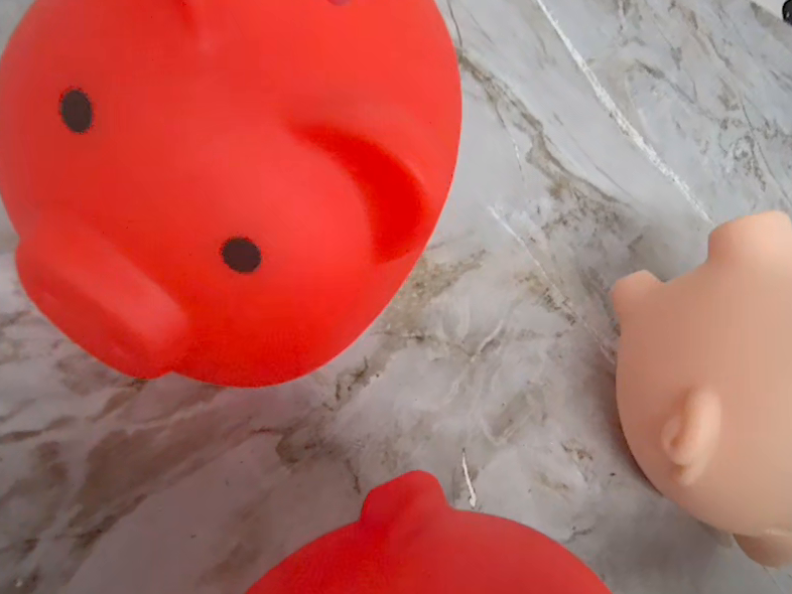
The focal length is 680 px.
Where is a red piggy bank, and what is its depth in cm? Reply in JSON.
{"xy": [224, 125], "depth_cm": 12.1}
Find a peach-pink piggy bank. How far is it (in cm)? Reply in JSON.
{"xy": [775, 359], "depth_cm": 22.1}
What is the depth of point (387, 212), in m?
0.130
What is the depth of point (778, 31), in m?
0.583
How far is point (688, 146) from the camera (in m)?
0.418
